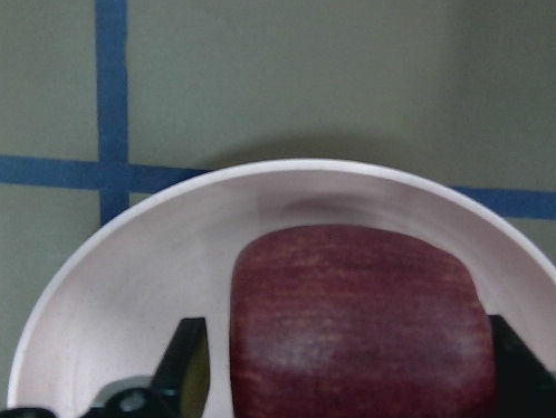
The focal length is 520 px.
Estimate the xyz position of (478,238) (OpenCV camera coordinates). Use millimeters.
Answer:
(61, 9, 156)

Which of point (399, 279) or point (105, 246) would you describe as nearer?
point (399, 279)

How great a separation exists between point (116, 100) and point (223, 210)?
5.0 centimetres

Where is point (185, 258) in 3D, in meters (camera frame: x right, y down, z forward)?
(-0.031, 0.017, 0.178)

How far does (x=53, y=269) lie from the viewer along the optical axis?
0.624ft

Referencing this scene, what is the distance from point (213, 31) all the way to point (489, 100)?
91 mm

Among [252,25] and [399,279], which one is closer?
[399,279]

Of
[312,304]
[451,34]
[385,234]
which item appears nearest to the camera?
[312,304]

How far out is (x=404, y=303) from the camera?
0.119m

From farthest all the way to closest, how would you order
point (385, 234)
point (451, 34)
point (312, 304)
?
point (451, 34), point (385, 234), point (312, 304)

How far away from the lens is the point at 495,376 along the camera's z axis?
119 mm

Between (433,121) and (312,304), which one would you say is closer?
(312,304)

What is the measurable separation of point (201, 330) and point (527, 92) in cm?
12.6

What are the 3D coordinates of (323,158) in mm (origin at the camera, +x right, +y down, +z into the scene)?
(15, -17, 174)

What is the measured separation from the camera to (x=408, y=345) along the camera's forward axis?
113 millimetres

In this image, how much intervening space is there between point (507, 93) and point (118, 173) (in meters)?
0.131

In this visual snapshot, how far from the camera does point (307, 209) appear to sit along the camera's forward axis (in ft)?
0.549

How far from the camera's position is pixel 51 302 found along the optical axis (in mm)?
163

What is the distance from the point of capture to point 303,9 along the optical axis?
16.2 centimetres

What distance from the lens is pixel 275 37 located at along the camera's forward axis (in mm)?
164

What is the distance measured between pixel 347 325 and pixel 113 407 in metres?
0.050

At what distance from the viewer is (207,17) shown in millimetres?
164

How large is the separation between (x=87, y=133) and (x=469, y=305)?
130mm
